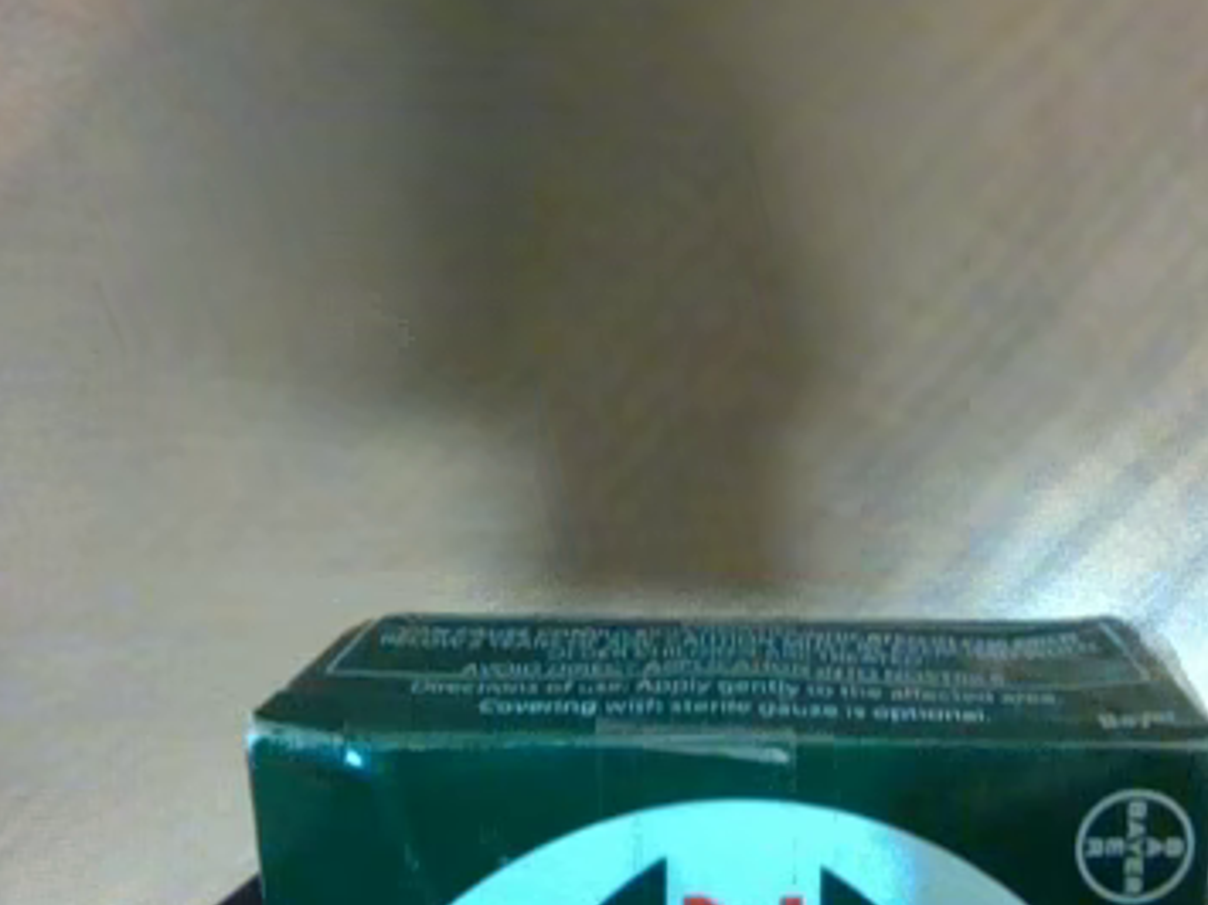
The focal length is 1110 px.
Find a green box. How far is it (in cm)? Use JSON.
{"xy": [726, 882], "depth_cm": 6.7}
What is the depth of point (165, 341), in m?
0.163
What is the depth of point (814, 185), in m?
0.153
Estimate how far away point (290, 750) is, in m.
0.066
